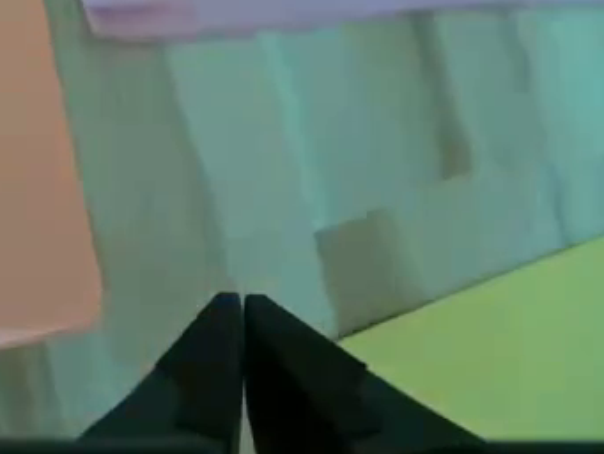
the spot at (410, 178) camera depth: 10.0 in
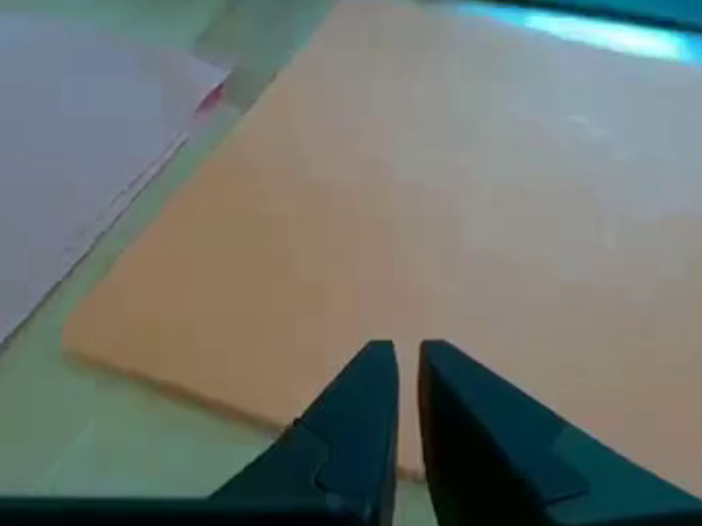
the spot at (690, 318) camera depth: 7.6 in
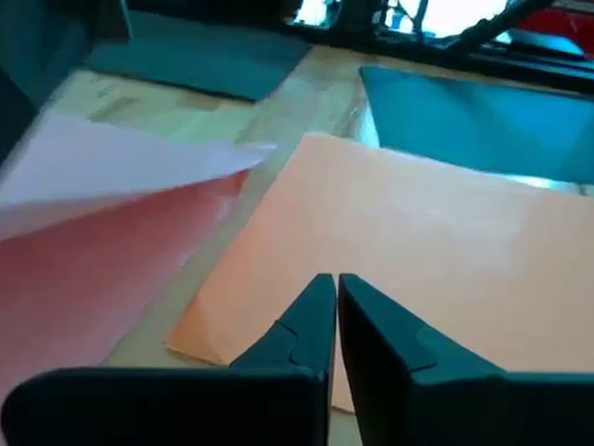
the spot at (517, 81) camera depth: 20.0 in
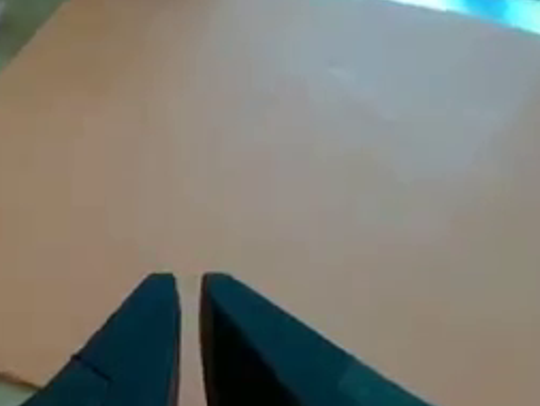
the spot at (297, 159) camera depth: 9.1 in
